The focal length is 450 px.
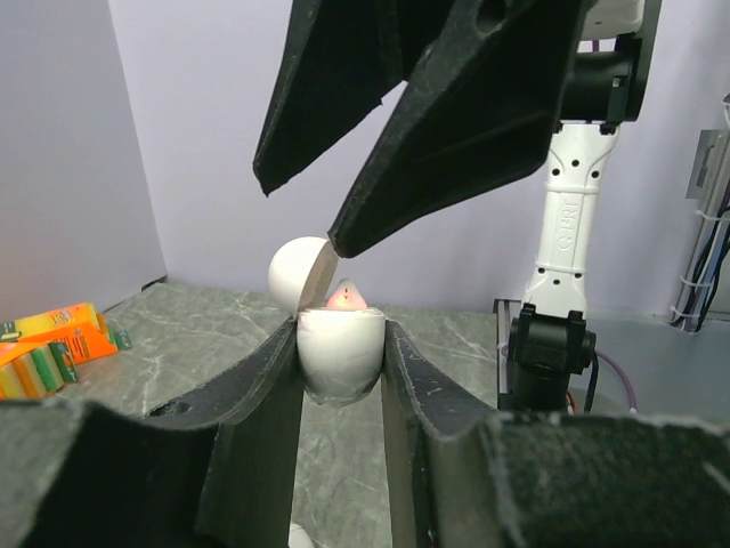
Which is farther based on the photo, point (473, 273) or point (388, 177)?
point (473, 273)

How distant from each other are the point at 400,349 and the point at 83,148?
870 millimetres

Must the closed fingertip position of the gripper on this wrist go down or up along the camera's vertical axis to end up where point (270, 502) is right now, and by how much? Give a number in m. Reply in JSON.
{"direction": "down", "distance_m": 0.027}

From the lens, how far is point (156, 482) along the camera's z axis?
0.05m

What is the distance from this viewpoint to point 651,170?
2.226ft

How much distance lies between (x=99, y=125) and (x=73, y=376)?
454mm

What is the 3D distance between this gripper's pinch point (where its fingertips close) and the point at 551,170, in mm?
367

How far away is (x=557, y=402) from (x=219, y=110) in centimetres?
73.1

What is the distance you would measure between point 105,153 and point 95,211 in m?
0.11

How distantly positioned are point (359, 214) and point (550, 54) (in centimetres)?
6.9

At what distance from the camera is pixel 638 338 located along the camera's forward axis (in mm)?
699

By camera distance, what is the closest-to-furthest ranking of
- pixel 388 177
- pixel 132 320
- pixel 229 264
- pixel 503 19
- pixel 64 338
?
pixel 503 19 < pixel 388 177 < pixel 64 338 < pixel 132 320 < pixel 229 264

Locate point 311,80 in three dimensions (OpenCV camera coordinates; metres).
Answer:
(-0.018, -0.068, 0.153)

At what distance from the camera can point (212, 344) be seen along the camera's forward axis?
0.73 m

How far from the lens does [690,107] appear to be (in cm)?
63.4

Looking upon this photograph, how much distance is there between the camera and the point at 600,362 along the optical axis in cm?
64.6

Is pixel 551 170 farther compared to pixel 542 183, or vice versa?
pixel 542 183

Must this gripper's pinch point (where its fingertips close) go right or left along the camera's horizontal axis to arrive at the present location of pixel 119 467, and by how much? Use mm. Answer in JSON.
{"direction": "left", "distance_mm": 16}

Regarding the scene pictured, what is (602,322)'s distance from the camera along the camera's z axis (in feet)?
2.45

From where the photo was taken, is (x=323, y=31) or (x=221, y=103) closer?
(x=323, y=31)

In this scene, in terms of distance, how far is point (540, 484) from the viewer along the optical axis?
1.22 inches

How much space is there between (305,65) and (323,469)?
0.44 m

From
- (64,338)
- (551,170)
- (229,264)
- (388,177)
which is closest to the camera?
(388,177)

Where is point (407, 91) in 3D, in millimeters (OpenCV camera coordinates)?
(12, -50, 121)

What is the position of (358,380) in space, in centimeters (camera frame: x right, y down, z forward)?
(-0.1, 2.7, 11.5)

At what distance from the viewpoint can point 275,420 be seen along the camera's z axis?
9.1cm

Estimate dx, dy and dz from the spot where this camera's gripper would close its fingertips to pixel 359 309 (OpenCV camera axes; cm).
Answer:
(0.5, -0.9, -2.8)
